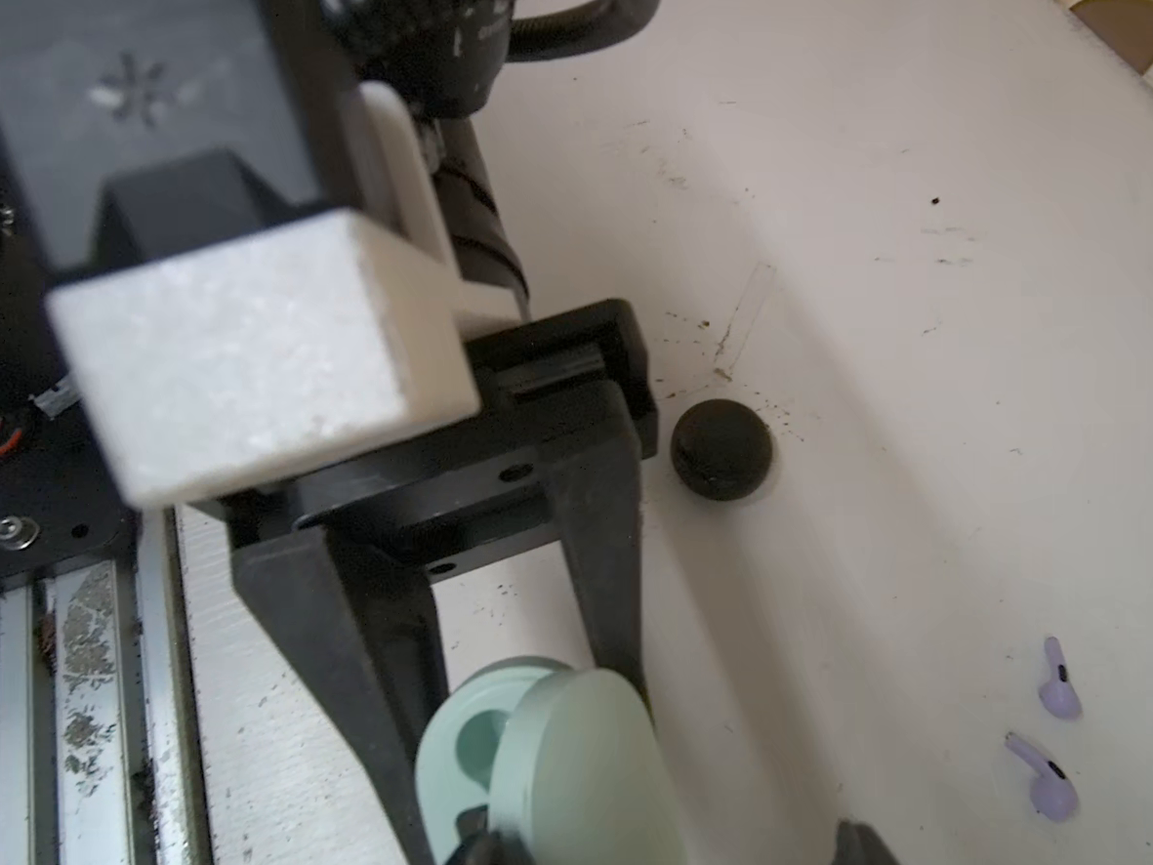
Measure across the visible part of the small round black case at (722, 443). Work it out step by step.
Actual size ≈ 4.8 cm
Opposite edges: (722, 398), (722, 501)
Size in pixels = 501 - 398 = 103 px
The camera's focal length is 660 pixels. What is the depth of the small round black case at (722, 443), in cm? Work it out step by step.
Distance = focal length * actual size / size in pixels = 660 * 4.8 / 103 = 30.8 cm
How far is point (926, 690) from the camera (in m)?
0.286
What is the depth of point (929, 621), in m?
0.300
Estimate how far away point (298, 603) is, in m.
0.127
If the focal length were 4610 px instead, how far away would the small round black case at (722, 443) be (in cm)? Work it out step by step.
Distance = focal length * actual size / size in pixels = 4610 * 4.8 / 103 = 214.8 cm
